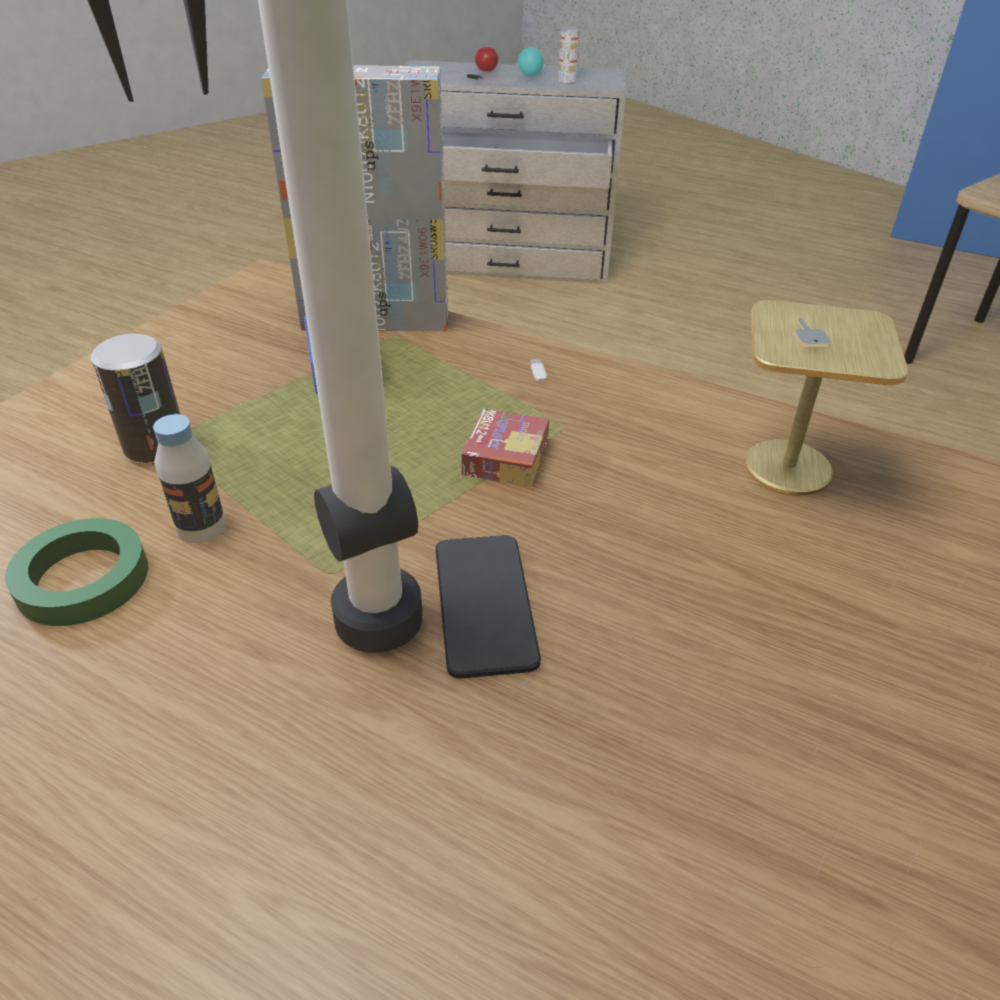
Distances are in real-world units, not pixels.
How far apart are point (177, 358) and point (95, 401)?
0.118 metres

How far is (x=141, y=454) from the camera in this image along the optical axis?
87.7 cm

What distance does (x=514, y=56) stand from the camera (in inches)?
185.08

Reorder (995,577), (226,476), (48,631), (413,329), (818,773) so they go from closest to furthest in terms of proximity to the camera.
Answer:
1. (818,773)
2. (48,631)
3. (995,577)
4. (226,476)
5. (413,329)

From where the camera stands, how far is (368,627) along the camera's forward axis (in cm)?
67.9

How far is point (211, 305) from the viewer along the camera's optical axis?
1164 mm

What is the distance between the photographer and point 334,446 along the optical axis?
0.585 meters

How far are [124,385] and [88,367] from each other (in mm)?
260

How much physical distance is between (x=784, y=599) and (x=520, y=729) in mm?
274

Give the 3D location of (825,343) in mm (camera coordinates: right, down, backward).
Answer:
(299, -144, -776)

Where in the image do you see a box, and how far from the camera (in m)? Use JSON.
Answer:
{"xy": [505, 447], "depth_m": 0.871}

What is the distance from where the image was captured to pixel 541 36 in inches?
179.23

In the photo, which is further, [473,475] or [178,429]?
[473,475]

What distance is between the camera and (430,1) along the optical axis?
13.882 ft

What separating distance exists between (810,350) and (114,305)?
2291 millimetres

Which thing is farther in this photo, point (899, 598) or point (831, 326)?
point (831, 326)

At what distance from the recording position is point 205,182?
3290mm

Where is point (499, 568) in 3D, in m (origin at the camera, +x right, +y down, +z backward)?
(0.000, 0.062, -0.766)
